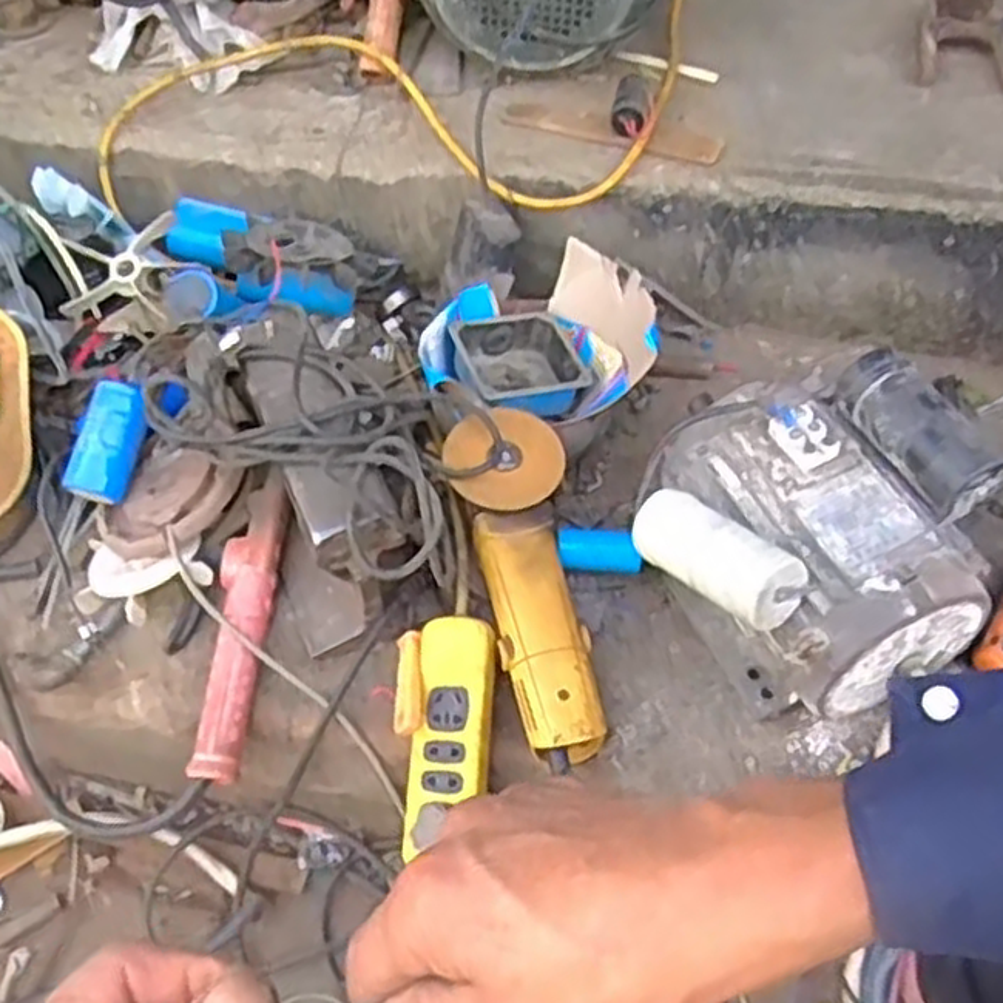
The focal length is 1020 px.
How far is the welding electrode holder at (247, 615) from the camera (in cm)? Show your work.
Endpoints: (271, 470), (218, 785)
Physical size ≈ 26.3 cm
Apparent size = √((271 − 218)² + (785 − 470)²) = 319 px
Distance from the camera = focal length × physical size ÷ apparent size = 1020 × 26.3 ÷ 319 = 84.1 cm
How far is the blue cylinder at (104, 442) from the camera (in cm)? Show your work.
Endpoints: (128, 382), (89, 500)
Physical size ≈ 10.7 cm
Apparent size = √((128 − 89)² + (500 − 382)²) = 124 px
Distance from the camera = focal length × physical size ÷ apparent size = 1020 × 10.7 ÷ 124 = 88.0 cm
